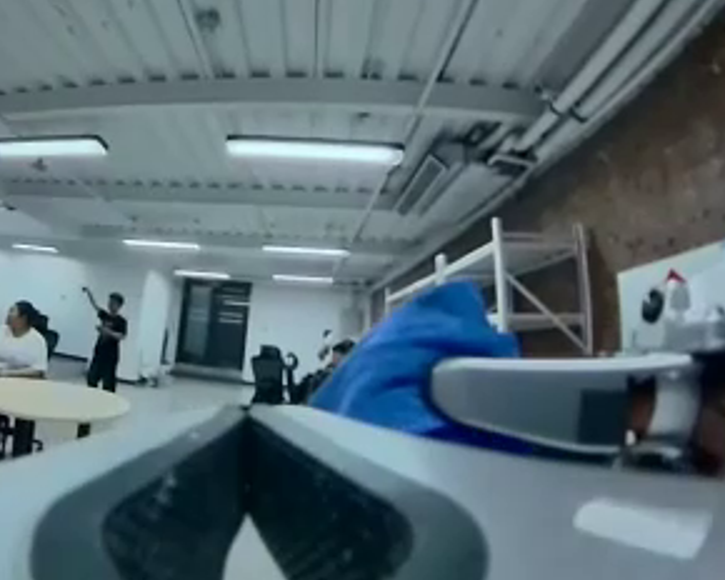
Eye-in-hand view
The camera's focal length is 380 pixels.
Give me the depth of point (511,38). It's about 186 cm away.
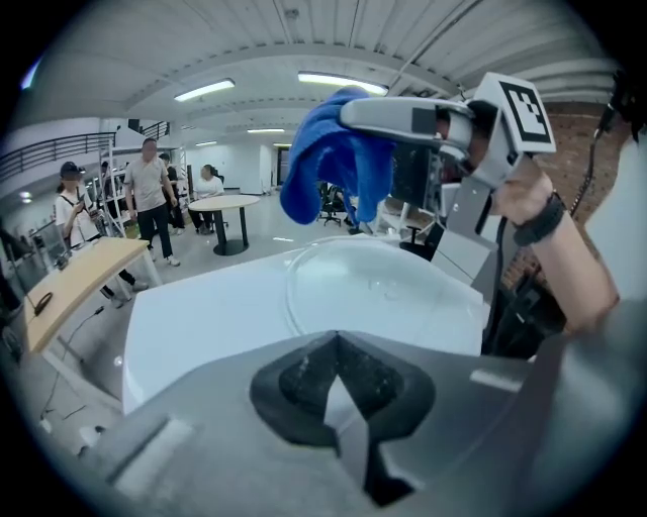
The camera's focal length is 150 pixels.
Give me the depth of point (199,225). It's about 257 cm away.
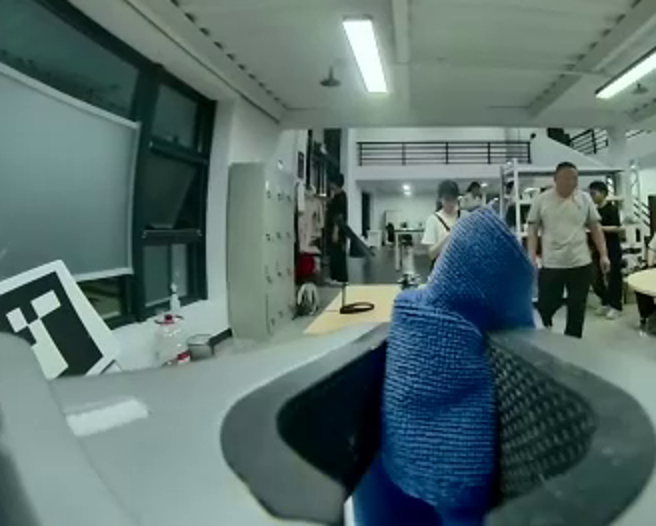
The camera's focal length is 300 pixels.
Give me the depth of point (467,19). It's about 163 cm away.
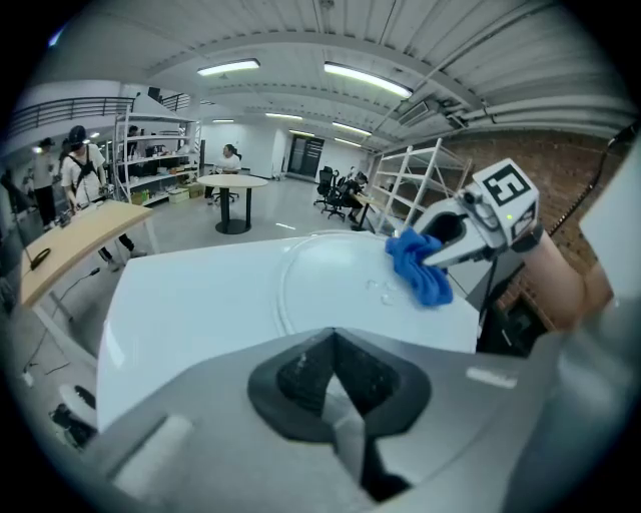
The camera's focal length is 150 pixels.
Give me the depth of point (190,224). It's about 193 cm away.
